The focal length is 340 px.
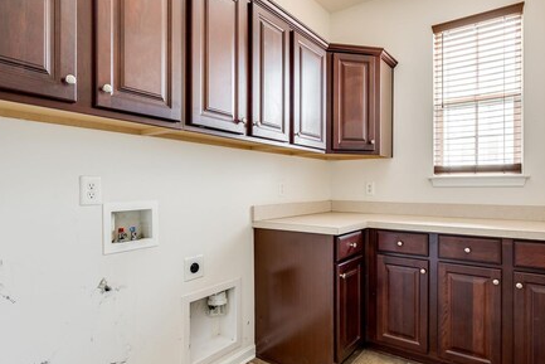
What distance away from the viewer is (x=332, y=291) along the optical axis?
1982 millimetres

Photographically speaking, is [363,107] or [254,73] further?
[363,107]

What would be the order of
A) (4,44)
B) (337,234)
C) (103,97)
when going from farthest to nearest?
(337,234) → (103,97) → (4,44)

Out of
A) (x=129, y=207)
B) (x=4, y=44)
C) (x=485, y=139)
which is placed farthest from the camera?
(x=485, y=139)

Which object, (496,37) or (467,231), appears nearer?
(467,231)

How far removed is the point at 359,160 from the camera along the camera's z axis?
298 cm

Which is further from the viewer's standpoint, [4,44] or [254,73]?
[254,73]

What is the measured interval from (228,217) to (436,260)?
1310 mm

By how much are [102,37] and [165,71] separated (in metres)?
0.26

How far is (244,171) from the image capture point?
90.7 inches

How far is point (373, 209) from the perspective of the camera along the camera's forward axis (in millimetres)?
2869

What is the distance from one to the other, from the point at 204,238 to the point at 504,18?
255 cm

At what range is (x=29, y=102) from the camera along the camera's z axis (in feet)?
3.66

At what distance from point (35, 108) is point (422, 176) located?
95.7 inches

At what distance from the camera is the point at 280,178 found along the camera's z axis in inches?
102

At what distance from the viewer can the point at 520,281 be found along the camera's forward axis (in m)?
1.74

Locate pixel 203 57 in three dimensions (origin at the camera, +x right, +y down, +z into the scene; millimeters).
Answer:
(-312, -577, 1618)

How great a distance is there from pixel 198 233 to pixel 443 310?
1533mm

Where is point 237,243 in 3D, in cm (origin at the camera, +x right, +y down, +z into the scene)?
(-22, 40, 225)

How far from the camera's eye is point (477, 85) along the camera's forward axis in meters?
2.40

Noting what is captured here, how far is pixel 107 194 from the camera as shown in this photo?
159 centimetres

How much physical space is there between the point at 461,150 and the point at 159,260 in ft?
7.22

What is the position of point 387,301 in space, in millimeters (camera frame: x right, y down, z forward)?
(768, 794, 2212)
